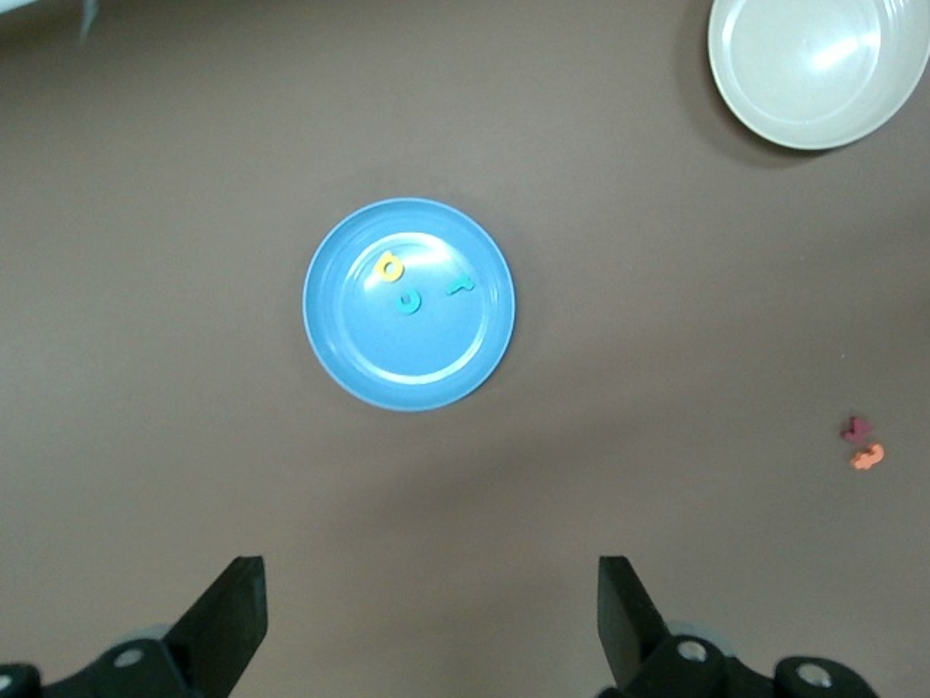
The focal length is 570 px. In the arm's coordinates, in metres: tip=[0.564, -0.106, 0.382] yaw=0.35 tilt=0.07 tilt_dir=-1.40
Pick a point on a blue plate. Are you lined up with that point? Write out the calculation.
Blue plate: at (409, 290)
Going straight down, the gripper lands at: (464, 356)
Gap right in the picture ≈ -0.051 m
Gap up in the picture ≈ 0.064 m
Picture right, in the arm's axes = (cos(yaw), sin(yaw)) = (cos(0.35), sin(0.35)) = (0.939, 0.343)
Picture up, in the arm's axes = (-sin(yaw), cos(yaw)) = (-0.343, 0.939)
Move = gap right * picture right + gap up * picture up = -0.051 * (0.939, 0.343) + 0.064 * (-0.343, 0.939) = (-0.070, 0.043) m
Goal = tip + move = (0.564, -0.106) + (-0.070, 0.043) = (0.494, -0.063) m
Length of the move = sqrt((-0.070)^2 + 0.043^2) = 0.082 m
Lined up (within 0.02 m)? 0.082 >= 0.02, so no
